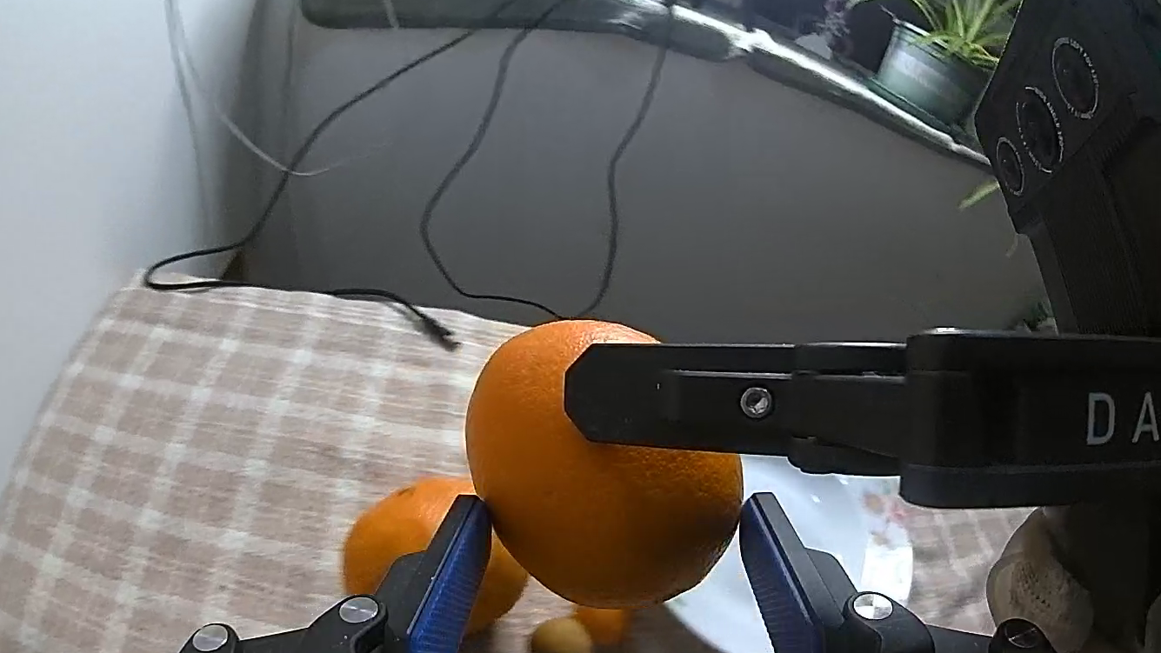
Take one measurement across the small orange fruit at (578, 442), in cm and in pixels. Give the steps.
True size ≈ 7.0 cm
Endpoints: (507, 342), (685, 590)
Apparent size = √((685 - 507)² + (590 - 342)²) = 305 px
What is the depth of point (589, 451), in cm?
10.5
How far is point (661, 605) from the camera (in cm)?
23.2
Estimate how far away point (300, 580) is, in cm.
18.3
